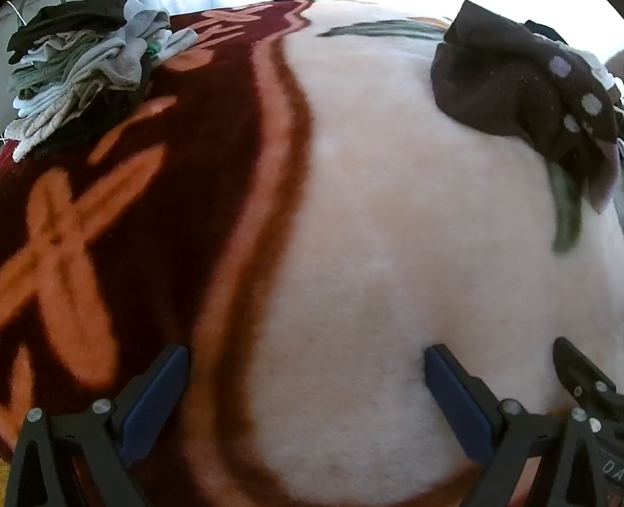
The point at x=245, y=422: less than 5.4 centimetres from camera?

No.

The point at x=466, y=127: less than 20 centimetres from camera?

Yes.

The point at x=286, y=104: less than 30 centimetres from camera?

Yes.

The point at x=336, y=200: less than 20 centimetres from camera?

Yes.

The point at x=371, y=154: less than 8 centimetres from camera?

No.

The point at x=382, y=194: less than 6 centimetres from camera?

No.

